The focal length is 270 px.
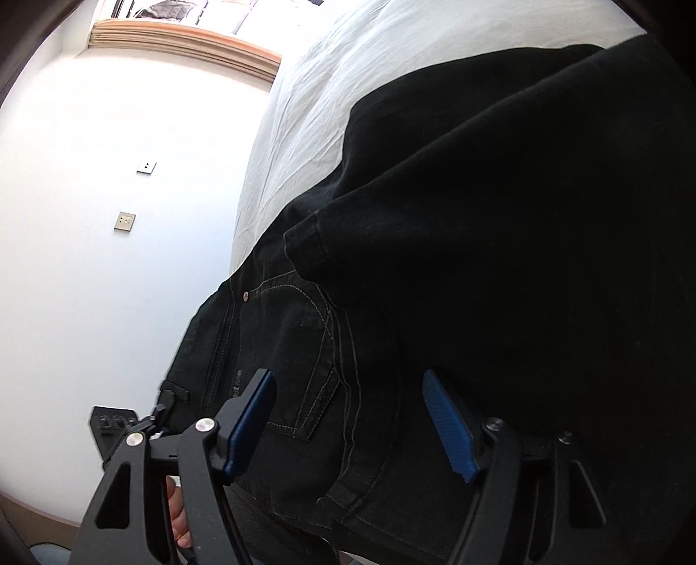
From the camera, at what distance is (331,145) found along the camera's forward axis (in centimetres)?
22.1

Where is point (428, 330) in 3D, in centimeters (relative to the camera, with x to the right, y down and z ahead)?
(3.2, 1.3, 10.7)

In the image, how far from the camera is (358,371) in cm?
13.1

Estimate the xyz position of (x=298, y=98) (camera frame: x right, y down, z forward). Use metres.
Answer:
(-0.086, -0.337, 0.349)

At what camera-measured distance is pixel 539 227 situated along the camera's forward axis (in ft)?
0.239

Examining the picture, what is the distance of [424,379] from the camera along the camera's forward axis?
10.5cm

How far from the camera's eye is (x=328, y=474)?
13.6cm

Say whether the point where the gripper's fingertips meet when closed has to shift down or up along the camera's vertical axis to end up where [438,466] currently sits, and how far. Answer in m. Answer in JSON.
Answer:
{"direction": "down", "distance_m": 0.034}

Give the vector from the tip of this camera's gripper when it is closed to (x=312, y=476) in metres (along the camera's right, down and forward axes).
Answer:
(-0.025, 0.077, 0.016)

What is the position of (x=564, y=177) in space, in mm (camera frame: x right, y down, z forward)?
(75, -42, 63)

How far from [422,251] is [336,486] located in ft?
0.430

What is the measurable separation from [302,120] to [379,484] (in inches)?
15.47

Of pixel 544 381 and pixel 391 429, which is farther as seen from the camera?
pixel 391 429

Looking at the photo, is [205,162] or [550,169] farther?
[205,162]

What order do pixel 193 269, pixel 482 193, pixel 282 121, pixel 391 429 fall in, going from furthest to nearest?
pixel 193 269
pixel 282 121
pixel 391 429
pixel 482 193

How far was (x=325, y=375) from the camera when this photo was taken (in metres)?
0.155

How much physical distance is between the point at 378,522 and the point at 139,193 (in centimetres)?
148.9

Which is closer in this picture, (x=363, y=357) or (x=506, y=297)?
(x=506, y=297)

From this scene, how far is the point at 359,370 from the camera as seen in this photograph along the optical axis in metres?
0.131

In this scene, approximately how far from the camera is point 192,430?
0.207 feet

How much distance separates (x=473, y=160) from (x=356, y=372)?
110 mm

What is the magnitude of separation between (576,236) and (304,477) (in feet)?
0.639

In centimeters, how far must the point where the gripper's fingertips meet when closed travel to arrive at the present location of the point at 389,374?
1.9

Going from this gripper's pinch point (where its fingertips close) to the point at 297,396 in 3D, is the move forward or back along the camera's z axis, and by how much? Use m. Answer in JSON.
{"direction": "forward", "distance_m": 0.040}

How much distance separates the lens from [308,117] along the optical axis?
28.8 centimetres

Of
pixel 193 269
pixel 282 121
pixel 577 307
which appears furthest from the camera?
pixel 193 269

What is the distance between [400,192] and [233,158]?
163.8cm
